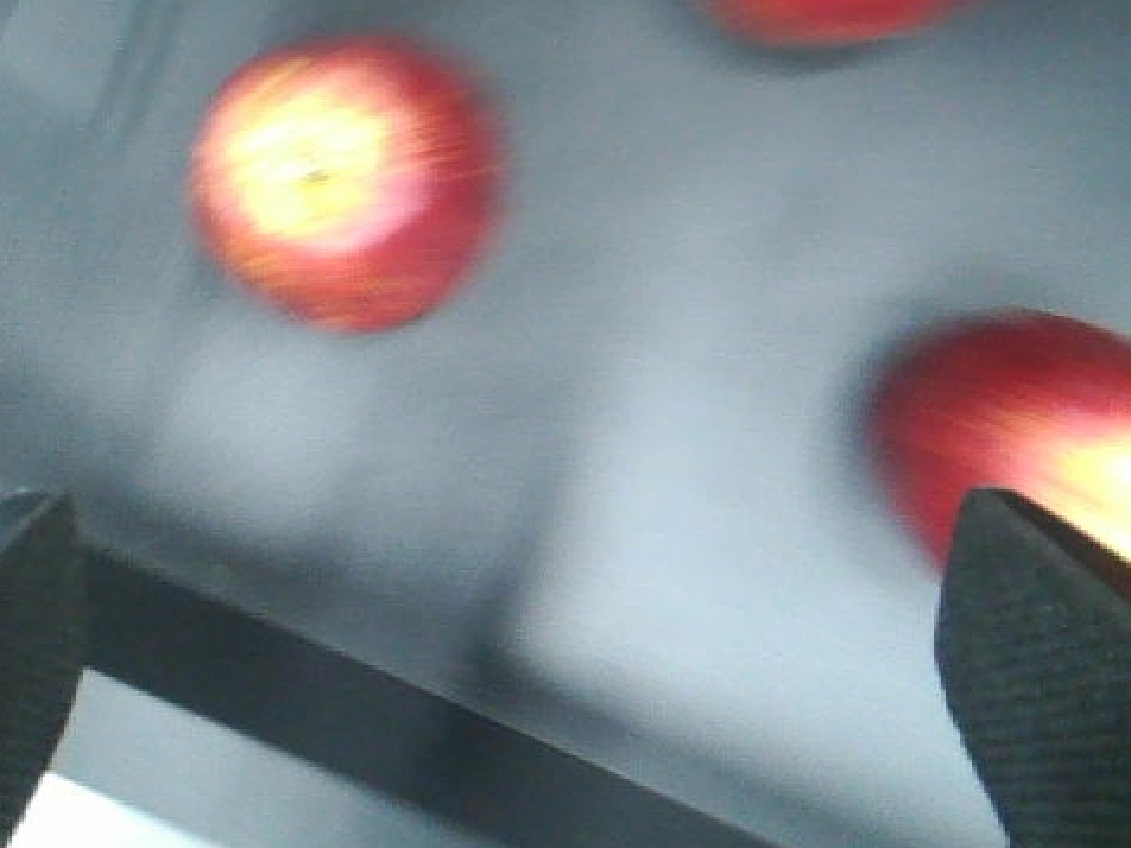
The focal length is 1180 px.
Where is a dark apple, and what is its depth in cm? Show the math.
Position in the image: (343, 176)
Opposite edges: (344, 39), (344, 328)
Size in pixels = 328 - 39 = 289 px
Physical size ~ 6.7 cm
Distance = focal length * physical size / size in pixels = 1180 * 6.7 / 289 = 27.4 cm
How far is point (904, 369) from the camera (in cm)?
31.1
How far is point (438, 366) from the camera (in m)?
0.31
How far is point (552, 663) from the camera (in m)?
0.31
